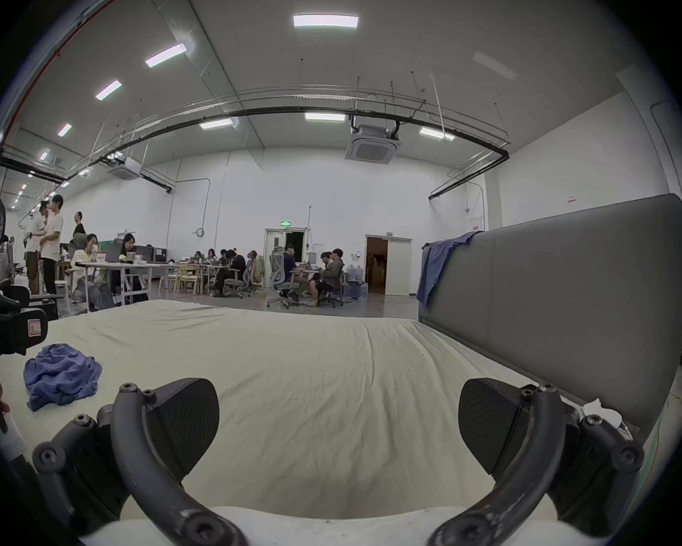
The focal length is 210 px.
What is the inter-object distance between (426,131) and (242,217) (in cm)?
682.5

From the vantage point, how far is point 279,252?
13.330 feet

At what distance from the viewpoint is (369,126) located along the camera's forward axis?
138.15 inches

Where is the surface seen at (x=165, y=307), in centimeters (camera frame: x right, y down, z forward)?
(-113.5, 21.7, 107.0)

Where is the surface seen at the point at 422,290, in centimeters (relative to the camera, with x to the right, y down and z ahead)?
(50.7, 10.9, 125.8)

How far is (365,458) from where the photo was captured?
0.865ft

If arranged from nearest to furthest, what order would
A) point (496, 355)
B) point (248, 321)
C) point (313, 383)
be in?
point (313, 383) < point (496, 355) < point (248, 321)

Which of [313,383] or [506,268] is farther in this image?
[506,268]

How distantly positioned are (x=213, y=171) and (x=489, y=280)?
9.26 meters

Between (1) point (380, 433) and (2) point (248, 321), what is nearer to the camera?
(1) point (380, 433)

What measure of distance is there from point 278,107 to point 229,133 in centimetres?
406.8

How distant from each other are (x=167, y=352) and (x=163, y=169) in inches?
422.36

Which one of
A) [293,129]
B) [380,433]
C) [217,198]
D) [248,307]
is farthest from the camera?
[217,198]

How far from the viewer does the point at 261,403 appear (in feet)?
1.32

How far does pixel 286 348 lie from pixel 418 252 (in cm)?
747.0

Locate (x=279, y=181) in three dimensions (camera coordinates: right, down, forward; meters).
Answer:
(-2.236, -3.310, 7.102)

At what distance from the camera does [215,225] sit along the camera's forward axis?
22.786 ft

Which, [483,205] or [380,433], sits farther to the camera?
[483,205]

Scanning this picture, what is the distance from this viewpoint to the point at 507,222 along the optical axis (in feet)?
19.50

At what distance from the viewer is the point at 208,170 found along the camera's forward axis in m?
6.84

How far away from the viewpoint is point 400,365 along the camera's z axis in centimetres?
65.3

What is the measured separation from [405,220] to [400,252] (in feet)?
3.89

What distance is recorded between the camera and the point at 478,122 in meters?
3.91
